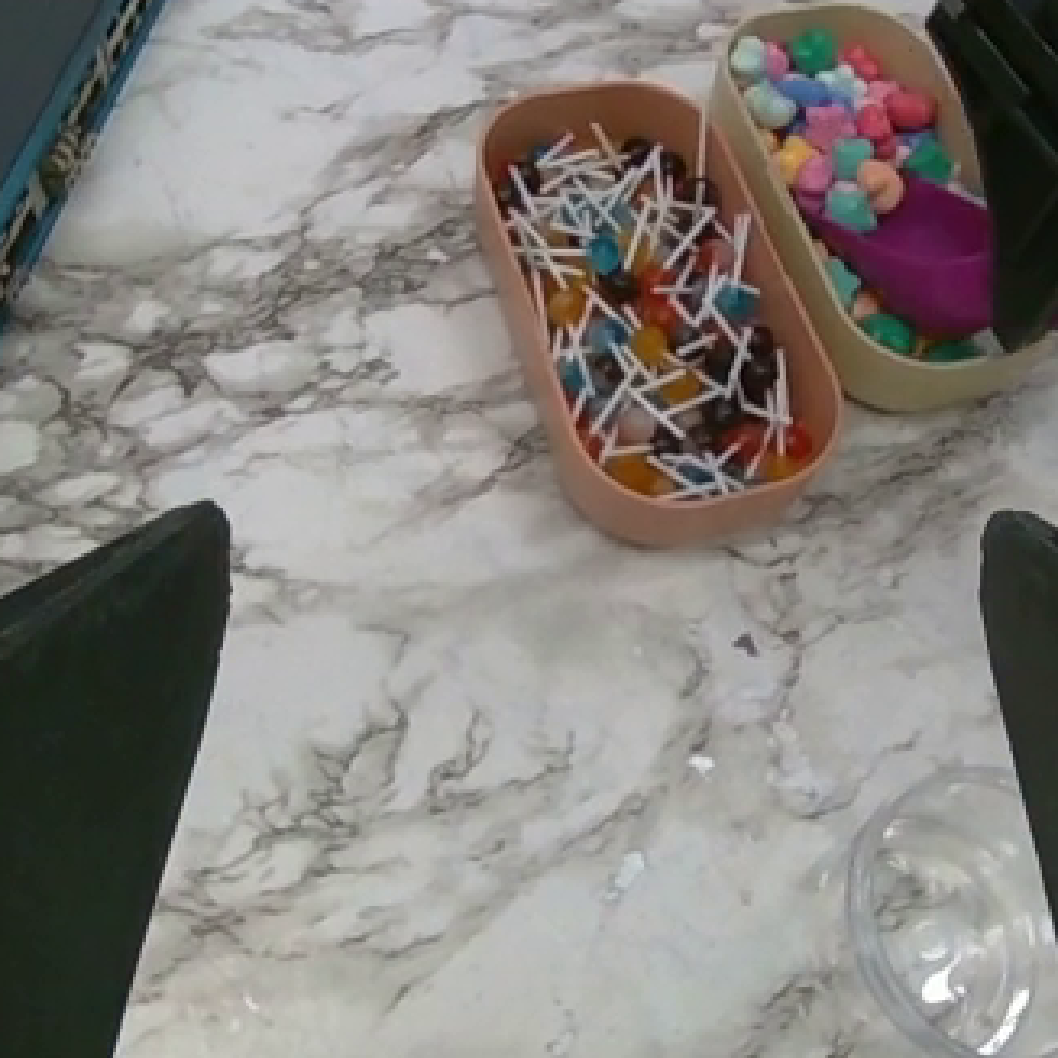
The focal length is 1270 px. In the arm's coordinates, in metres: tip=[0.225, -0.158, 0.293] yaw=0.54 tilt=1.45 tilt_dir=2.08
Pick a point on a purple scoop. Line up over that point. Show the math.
Purple scoop: at (926, 260)
Where the gripper would land: (473, 941)
Error right in the picture ~ 0.157 m
Error up in the picture ~ 0.244 m
Picture right, in the arm's axes = (cos(yaw), sin(yaw)) = (cos(0.54), sin(0.54)) = (0.858, 0.514)
Picture up, in the arm's axes = (-sin(yaw), cos(yaw)) = (-0.514, 0.858)
Move = error right * picture right + error up * picture up = 0.157 * (0.858, 0.514) + 0.244 * (-0.514, 0.858) = (0.009, 0.290) m
Target = tip + move = (0.225, -0.158) + (0.009, 0.290) = (0.234, 0.132) m
Distance to move = sqrt(0.009**2 + 0.290**2) = 0.290 m
Lined up before moving (within 0.02 m)? 0.290 >= 0.02, so no
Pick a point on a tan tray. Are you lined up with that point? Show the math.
Tan tray: at (632, 108)
Where the gripper would land: (473, 941)
Error right in the picture ~ 0.040 m
Error up in the picture ~ 0.314 m
Picture right, in the arm's axes = (cos(yaw), sin(yaw)) = (cos(0.54), sin(0.54)) = (0.858, 0.514)
Picture up, in the arm's axes = (-sin(yaw), cos(yaw)) = (-0.514, 0.858)
Move = error right * picture right + error up * picture up = 0.040 * (0.858, 0.514) + 0.314 * (-0.514, 0.858) = (-0.127, 0.290) m
Target = tip + move = (0.225, -0.158) + (-0.127, 0.290) = (0.098, 0.132) m
Distance to move = sqrt((-0.127)**2 + 0.290**2) = 0.317 m
Lined up (within 0.02 m)? 0.317 >= 0.02, so no
